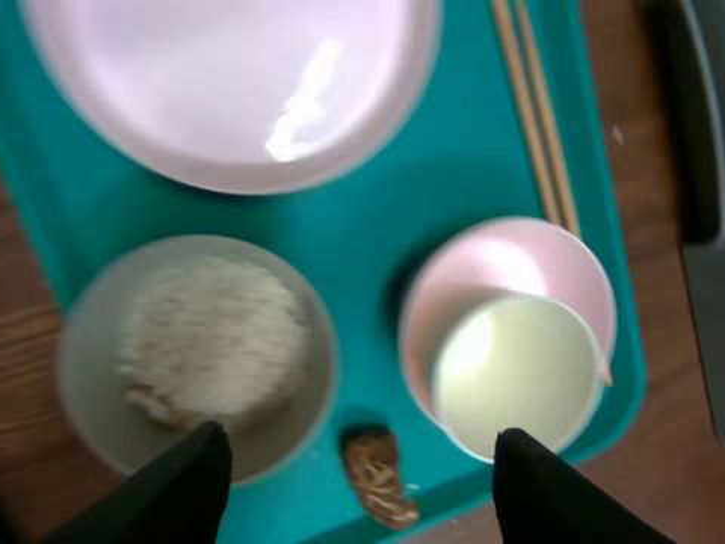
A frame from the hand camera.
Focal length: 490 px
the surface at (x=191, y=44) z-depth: 24.1 cm
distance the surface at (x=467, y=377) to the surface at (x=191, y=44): 22.3 cm
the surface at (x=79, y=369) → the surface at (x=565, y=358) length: 22.3 cm
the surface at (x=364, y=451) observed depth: 27.4 cm
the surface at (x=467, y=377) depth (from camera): 27.0 cm
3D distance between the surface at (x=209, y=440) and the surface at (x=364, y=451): 20.6 cm
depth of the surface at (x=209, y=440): 8.3 cm
